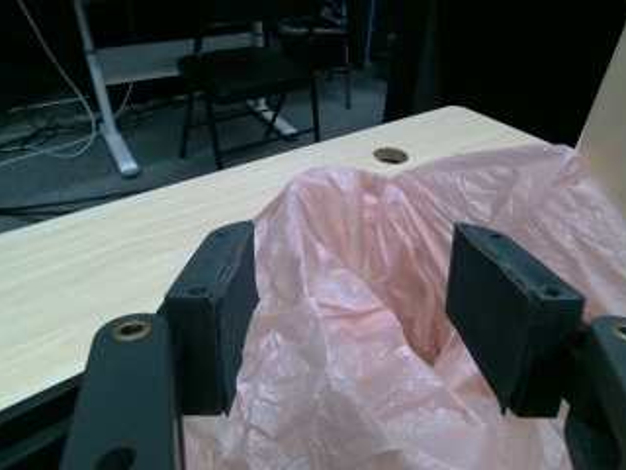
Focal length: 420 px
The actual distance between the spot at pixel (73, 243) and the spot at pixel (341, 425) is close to 1.3 ft.
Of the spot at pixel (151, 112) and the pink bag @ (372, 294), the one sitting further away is the spot at pixel (151, 112).
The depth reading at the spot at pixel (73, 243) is 1.4 ft.
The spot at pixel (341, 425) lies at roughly 0.4 ft from the camera.
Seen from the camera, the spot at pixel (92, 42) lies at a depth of 5.5 ft.
